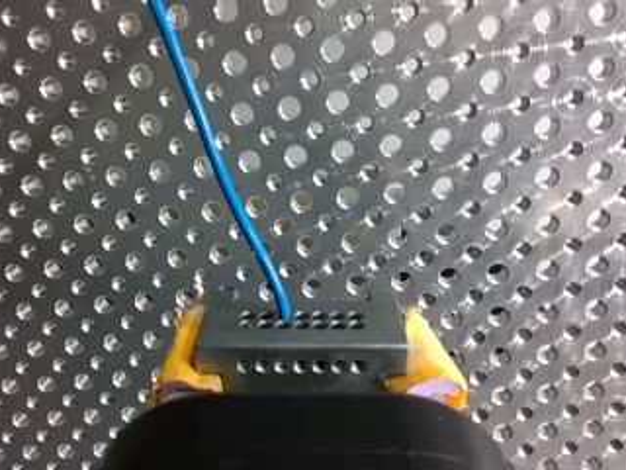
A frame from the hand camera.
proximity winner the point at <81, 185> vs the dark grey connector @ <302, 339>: dark grey connector @ <302, 339>
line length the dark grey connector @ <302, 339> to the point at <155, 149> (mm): 163
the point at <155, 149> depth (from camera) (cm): 25.3
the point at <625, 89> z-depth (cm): 23.2
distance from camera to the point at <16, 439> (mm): 303
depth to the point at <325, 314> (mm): 123
